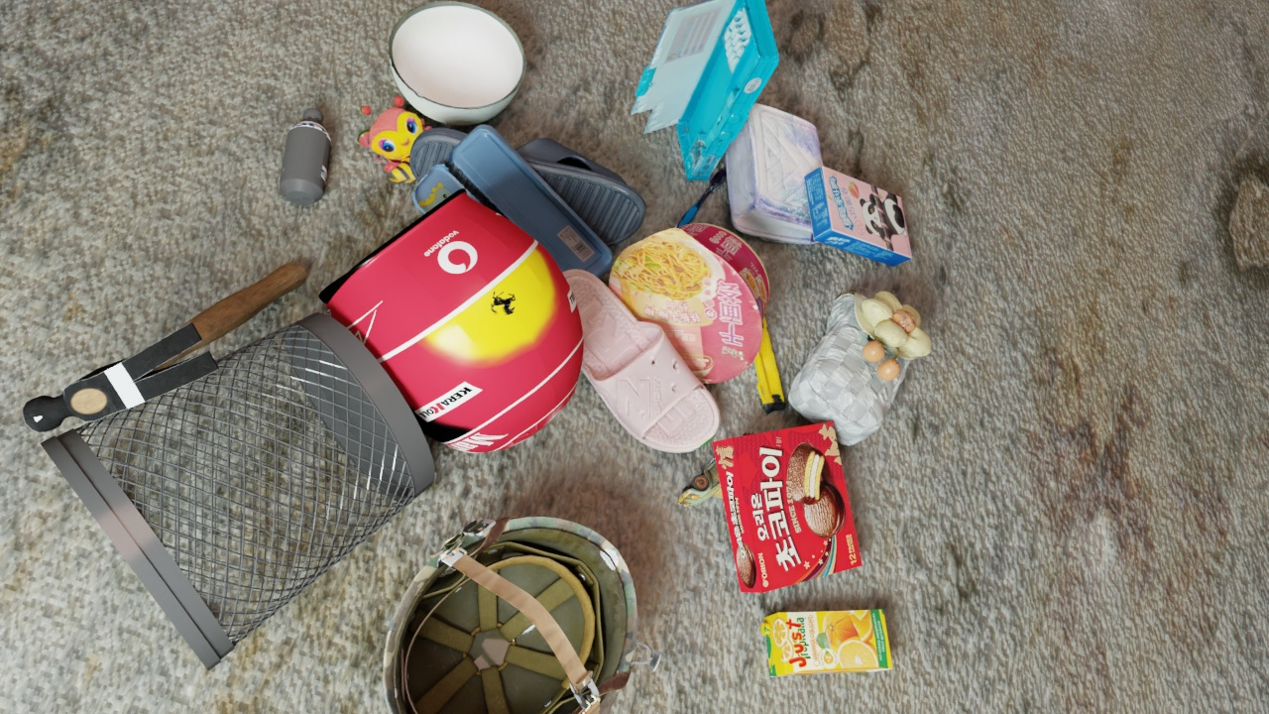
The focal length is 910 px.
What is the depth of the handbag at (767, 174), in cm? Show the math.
Edges: (772, 107), (772, 241)
Actual span ≈ 16.5 cm
Span in pixels = 241 − 107 = 134 px
Distance from the camera = focal length × actual span ÷ span in pixels = 910 × 16.5 ÷ 134 = 112.1 cm
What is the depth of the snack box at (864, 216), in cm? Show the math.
Edges: (805, 176), (910, 257)
Actual span ≈ 16.2 cm
Span in pixels = √((910 − 805)² + (257 − 176)²) = 133 px
Distance from the camera = focal length × actual span ÷ span in pixels = 910 × 16.2 ÷ 133 = 110.8 cm
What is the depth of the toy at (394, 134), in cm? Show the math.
Edges: (365, 130), (415, 181)
Actual span ≈ 7.9 cm
Span in pixels = √((415 − 365)² + (181 − 130)²) = 71 px
Distance from the camera = focal length × actual span ÷ span in pixels = 910 × 7.9 ÷ 71 = 101.3 cm
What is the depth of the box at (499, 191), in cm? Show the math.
Edges: (465, 136), (602, 277)
Actual span ≈ 21.0 cm
Span in pixels = √((602 − 465)² + (277 − 136)²) = 197 px
Distance from the camera = focal length × actual span ÷ span in pixels = 910 × 21.0 ÷ 197 = 97.0 cm
